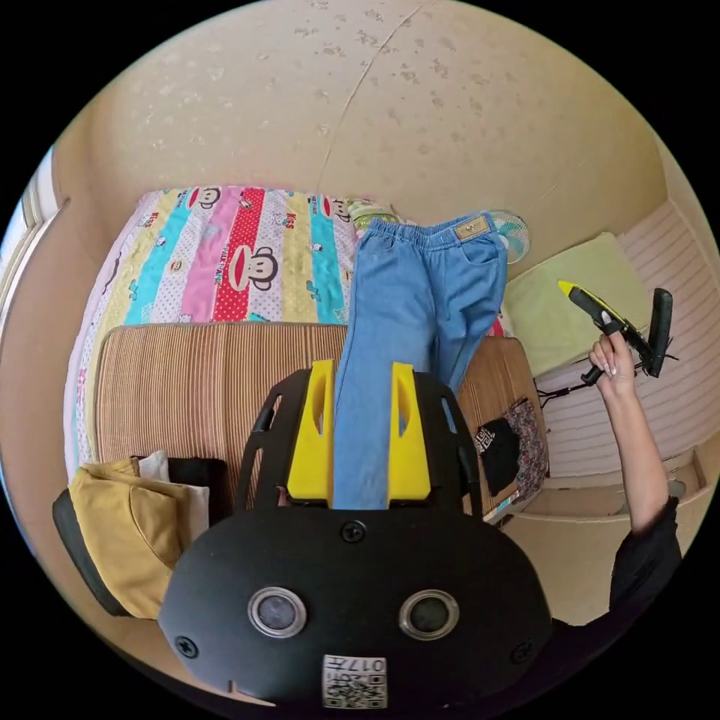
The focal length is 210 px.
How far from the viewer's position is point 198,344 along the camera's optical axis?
50.4 centimetres

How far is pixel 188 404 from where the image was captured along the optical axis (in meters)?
0.449

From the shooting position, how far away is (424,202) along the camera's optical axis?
103.6 centimetres

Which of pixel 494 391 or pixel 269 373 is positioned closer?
pixel 269 373

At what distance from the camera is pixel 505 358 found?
1.045 metres

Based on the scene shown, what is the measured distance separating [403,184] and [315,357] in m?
1.131

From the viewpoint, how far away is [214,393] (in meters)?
0.488

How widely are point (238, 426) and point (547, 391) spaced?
8.780 ft

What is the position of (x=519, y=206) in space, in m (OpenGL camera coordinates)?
(1.073, 1.113, -0.950)

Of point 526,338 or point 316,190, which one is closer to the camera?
point 316,190

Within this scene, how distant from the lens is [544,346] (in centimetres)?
148.1

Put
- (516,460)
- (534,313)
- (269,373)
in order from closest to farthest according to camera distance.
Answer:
(269,373), (516,460), (534,313)

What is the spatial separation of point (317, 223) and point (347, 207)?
264 mm

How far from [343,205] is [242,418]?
1166 mm

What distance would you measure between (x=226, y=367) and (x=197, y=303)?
289 mm

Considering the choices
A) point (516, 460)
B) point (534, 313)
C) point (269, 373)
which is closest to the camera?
point (269, 373)

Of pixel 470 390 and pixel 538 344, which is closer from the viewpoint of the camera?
pixel 470 390

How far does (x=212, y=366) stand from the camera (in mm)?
505

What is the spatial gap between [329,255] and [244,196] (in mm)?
652

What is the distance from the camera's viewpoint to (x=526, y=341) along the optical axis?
63.89 inches

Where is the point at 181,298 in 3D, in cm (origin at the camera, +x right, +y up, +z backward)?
(-64.1, 24.6, -55.0)

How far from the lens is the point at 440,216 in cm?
112.7

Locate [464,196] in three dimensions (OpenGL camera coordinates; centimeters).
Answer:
(63.1, 107.5, -96.7)
